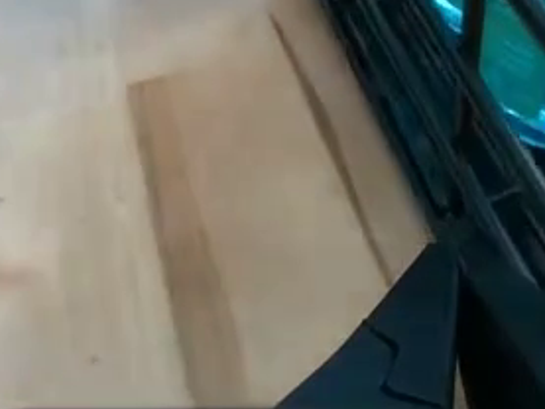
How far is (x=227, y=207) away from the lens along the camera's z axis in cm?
16.0

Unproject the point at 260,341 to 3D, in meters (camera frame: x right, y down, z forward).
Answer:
(-0.002, 0.029, 0.139)

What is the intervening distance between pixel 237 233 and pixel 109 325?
1.31 inches

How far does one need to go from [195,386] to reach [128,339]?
1.9 cm

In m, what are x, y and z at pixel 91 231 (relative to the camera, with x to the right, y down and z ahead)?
(-0.041, 0.006, 0.163)

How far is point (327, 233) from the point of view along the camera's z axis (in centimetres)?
15.2

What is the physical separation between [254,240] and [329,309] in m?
0.026

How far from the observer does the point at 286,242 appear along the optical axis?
0.152 metres

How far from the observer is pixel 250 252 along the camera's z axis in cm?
15.2

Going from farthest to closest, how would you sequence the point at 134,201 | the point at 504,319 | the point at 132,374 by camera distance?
the point at 134,201, the point at 132,374, the point at 504,319

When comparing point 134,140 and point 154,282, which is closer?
point 154,282

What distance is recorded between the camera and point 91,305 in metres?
0.152

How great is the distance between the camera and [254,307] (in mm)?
144

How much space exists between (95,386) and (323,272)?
5.1 centimetres

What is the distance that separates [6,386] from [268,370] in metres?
0.053

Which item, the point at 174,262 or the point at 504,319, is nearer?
the point at 504,319

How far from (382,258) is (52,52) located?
11.8cm

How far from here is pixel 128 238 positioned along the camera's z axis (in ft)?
0.524

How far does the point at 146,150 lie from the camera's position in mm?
174

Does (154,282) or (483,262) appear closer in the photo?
(483,262)

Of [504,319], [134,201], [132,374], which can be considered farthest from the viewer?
[134,201]

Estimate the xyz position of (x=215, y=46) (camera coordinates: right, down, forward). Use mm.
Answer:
(-16, -47, 192)

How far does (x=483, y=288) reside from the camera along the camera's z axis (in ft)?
0.274
